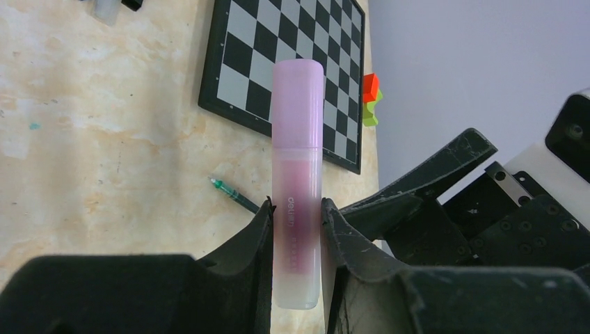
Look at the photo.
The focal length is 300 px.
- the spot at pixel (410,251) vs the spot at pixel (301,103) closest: the spot at pixel (301,103)
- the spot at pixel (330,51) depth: 45.8 centimeters
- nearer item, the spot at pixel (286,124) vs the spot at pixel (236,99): the spot at pixel (286,124)
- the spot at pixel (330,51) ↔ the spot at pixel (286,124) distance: 36.4 centimeters
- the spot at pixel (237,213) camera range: 31.8 centimeters
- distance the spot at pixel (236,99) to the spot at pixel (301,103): 18.3 centimeters
